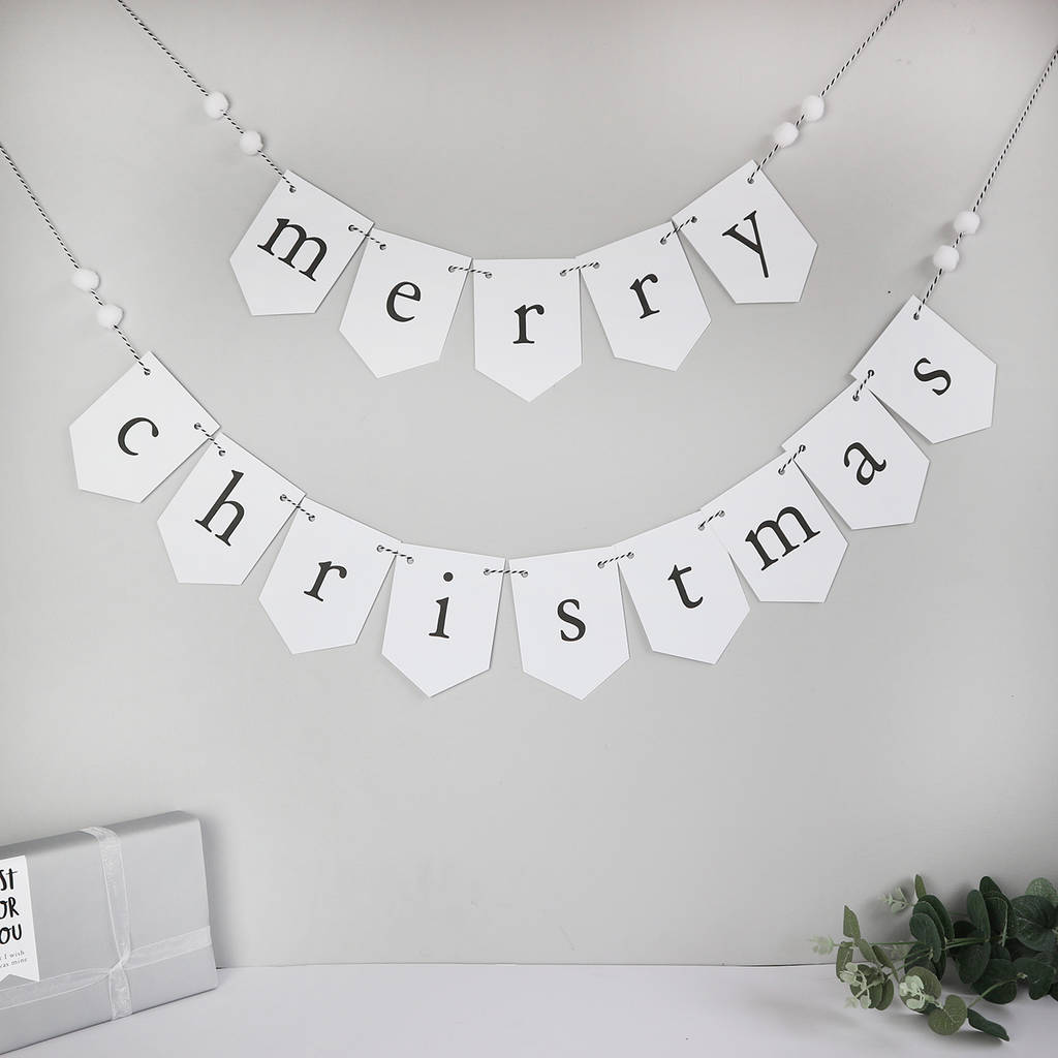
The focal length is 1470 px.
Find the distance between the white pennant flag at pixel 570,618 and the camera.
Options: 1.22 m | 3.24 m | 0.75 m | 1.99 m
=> 1.22 m
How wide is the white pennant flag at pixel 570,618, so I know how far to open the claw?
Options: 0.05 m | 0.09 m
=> 0.09 m
